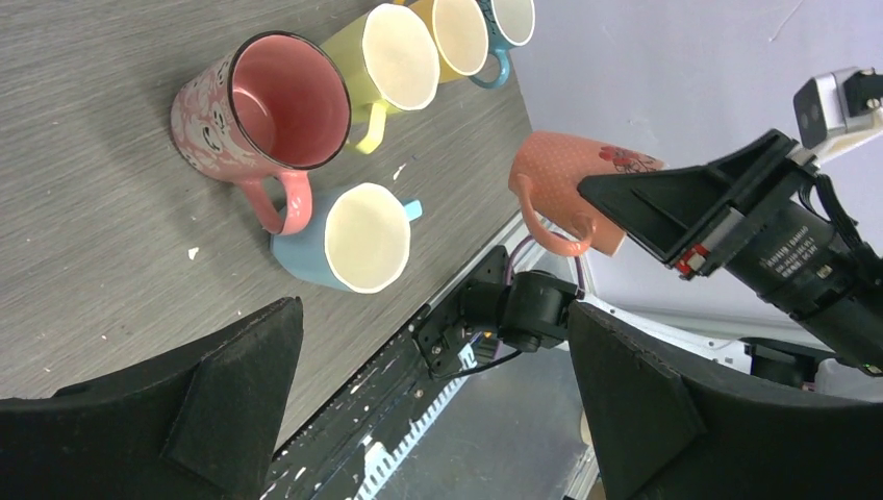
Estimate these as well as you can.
Prompt: If you widened the canvas to add room next to the pink mug at [261, 109] on the side away from the orange mug at [559, 158], which edge would you extend, left or right?
Options: right | left
Response: left

Prompt: Which direction, left or right as seen by the camera, moves the pink mug at [261, 109] horizontally farther from the orange mug at [559, 158]?
Options: right | left
Response: left

